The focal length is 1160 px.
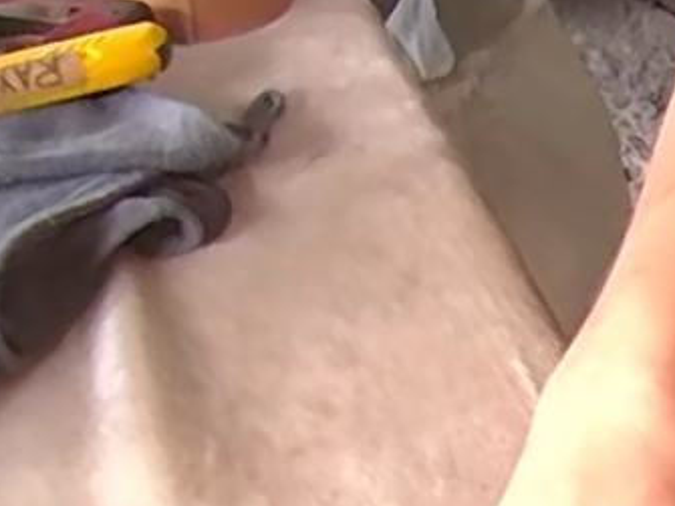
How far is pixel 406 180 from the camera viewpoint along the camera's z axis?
1.446 feet

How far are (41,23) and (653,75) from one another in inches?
66.64

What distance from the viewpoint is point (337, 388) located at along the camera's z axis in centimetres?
35.6

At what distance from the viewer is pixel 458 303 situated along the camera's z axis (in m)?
0.380

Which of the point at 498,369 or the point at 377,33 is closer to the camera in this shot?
the point at 498,369

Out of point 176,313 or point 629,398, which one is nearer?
point 629,398

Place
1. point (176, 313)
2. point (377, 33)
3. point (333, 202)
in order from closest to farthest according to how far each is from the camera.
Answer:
point (176, 313) < point (333, 202) < point (377, 33)

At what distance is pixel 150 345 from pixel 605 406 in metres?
0.192

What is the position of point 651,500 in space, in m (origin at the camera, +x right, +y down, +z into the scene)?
(0.054, 0.042, 0.196)

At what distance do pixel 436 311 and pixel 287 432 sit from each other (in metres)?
0.067

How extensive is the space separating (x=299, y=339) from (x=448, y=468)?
0.239 ft

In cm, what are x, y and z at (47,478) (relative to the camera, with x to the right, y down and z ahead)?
(-8.1, 6.4, 34.1)

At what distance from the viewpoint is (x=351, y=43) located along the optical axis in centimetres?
53.1

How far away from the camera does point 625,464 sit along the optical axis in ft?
0.661

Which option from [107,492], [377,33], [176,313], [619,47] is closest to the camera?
[107,492]

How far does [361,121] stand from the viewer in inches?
18.73

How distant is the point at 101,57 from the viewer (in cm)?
45.8

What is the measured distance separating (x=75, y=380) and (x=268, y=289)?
69 millimetres

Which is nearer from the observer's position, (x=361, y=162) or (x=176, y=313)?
(x=176, y=313)

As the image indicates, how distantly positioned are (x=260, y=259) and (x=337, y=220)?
0.032 m

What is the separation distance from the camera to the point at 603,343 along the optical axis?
232 millimetres

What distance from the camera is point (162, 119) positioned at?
43.5cm

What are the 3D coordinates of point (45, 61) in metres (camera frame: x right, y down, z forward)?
(-0.111, -0.074, 0.453)
